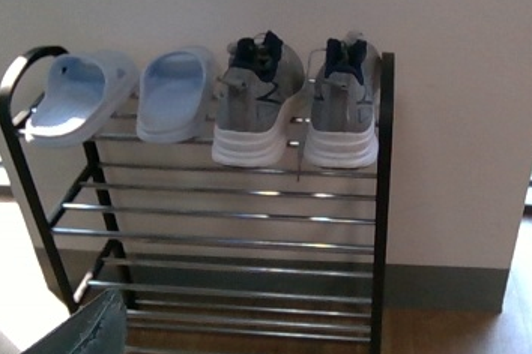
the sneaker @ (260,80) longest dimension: 165 mm
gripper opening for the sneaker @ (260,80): 89 mm
